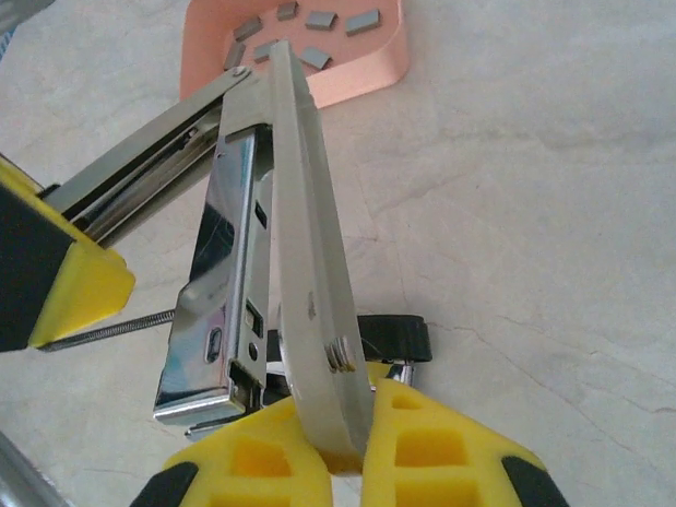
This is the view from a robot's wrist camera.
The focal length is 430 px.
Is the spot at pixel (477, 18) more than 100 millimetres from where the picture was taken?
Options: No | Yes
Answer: Yes
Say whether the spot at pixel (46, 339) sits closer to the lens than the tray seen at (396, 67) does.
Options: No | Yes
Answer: Yes
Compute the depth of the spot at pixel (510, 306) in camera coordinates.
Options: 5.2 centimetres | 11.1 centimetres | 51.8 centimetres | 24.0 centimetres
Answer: 24.0 centimetres
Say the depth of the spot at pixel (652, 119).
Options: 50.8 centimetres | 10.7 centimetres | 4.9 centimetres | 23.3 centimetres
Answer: 23.3 centimetres
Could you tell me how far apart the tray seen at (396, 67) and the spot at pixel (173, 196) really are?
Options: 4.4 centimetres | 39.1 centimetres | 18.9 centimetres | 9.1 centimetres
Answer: 18.9 centimetres
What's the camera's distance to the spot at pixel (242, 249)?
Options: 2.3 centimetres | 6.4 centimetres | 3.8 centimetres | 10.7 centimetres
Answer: 10.7 centimetres
